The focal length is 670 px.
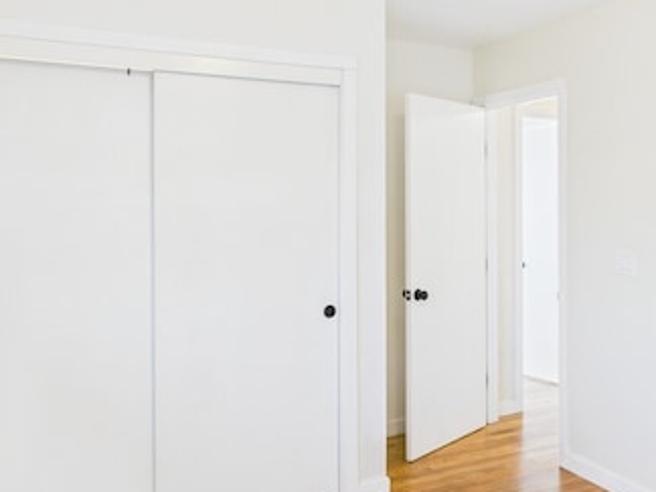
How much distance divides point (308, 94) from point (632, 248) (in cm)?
176

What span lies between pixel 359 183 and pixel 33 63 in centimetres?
146

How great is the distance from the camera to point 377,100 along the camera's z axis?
3.36m

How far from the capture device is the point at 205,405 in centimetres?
318

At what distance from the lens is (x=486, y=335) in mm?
4303

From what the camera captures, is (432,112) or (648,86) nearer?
(648,86)

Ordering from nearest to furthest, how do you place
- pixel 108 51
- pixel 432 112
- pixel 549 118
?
pixel 108 51 → pixel 432 112 → pixel 549 118

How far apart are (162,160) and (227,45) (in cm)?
59

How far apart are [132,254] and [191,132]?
58 centimetres

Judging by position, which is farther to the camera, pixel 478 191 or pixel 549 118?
pixel 549 118

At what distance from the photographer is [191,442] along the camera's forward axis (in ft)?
10.4

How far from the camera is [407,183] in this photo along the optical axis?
12.6ft

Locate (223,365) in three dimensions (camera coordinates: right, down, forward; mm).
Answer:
(-450, 535, 3207)

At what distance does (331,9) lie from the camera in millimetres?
3253

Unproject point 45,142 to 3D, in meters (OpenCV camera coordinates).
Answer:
(-1.10, -0.42, 2.90)

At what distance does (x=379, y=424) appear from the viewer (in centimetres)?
347

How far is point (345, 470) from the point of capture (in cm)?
340

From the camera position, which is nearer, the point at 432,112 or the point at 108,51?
the point at 108,51

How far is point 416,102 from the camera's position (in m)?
3.81

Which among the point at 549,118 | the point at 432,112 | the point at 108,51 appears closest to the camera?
the point at 108,51

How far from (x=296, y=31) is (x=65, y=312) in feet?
5.20

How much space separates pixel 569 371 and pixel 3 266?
278 centimetres

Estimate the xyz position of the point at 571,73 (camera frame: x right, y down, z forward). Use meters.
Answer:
(1.34, -0.95, 3.50)
